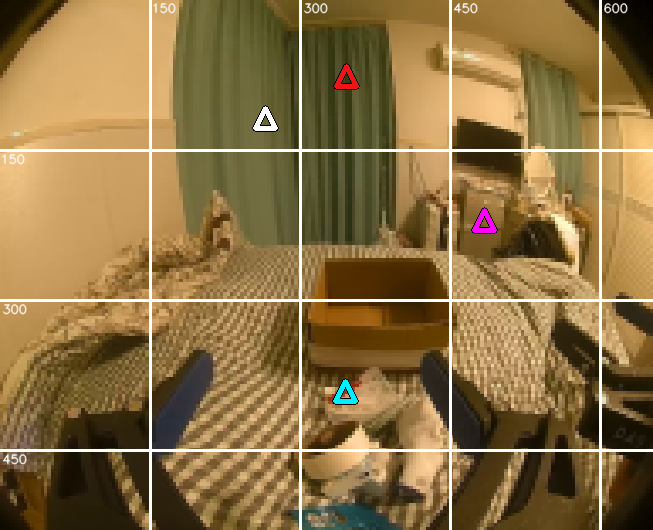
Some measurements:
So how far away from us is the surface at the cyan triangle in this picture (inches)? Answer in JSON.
{"estimate_in": 12.0}
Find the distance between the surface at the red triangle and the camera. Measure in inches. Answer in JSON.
{"estimate_in": 68.3}
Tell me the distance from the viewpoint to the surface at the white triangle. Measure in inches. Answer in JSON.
{"estimate_in": 54.0}
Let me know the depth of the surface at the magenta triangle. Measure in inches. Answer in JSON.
{"estimate_in": 64.7}
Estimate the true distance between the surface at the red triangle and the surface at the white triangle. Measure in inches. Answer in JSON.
{"estimate_in": 42.4}
